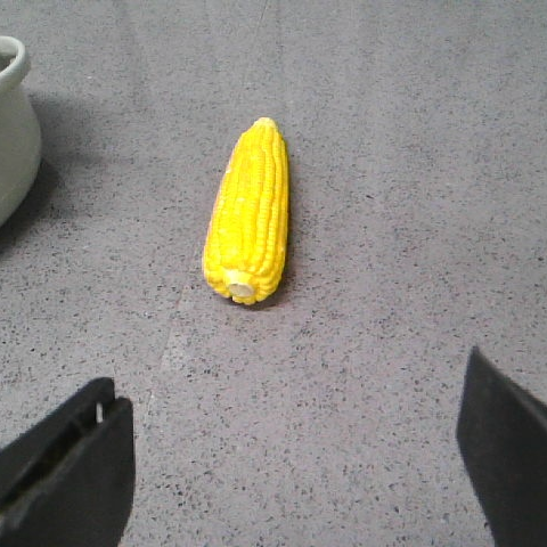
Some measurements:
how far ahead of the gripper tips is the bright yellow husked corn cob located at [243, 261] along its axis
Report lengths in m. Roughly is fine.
0.22 metres
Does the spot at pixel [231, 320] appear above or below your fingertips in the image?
above
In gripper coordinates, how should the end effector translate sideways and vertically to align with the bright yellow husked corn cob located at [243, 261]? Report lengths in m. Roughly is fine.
left 0.03 metres, then down 0.05 metres
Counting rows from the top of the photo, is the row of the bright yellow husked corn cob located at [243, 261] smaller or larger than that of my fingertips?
smaller
